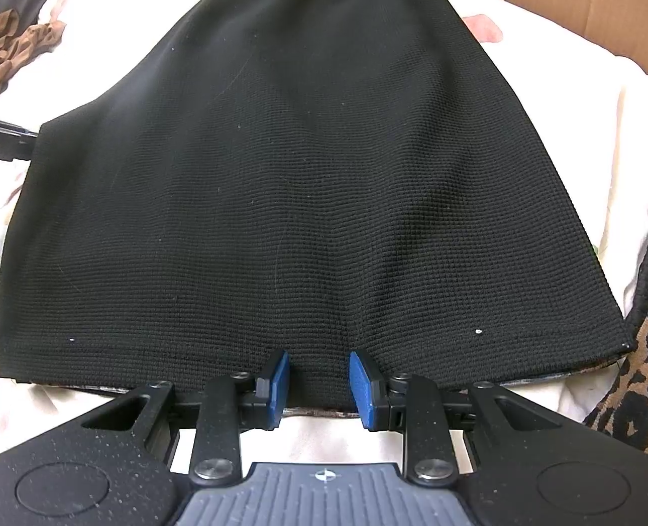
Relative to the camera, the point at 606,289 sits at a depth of 13.4 cm.
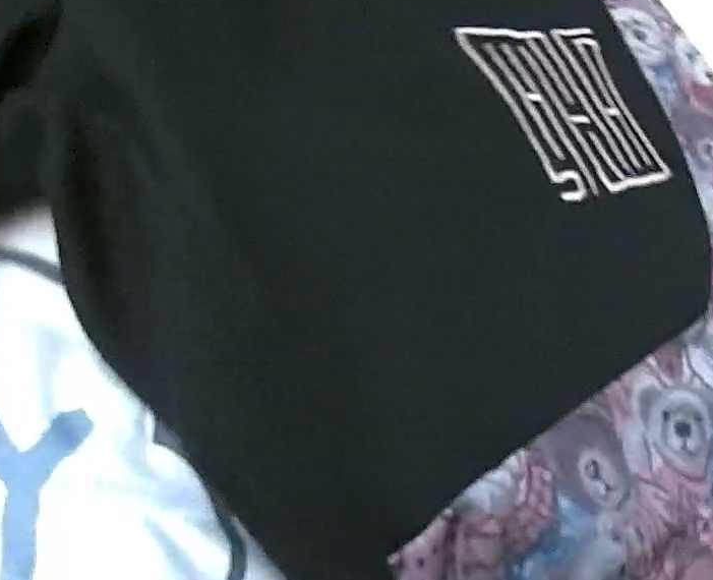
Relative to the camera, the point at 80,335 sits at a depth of 15.4 cm.
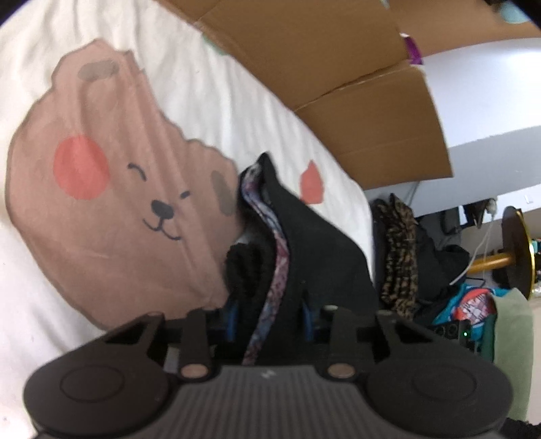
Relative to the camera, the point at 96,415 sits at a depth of 3.4 cm.
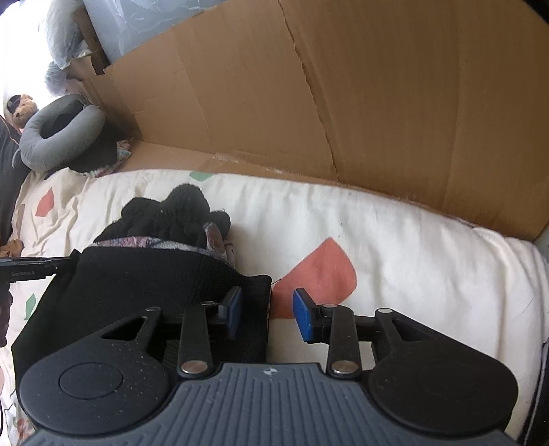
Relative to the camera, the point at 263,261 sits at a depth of 21.9 cm.
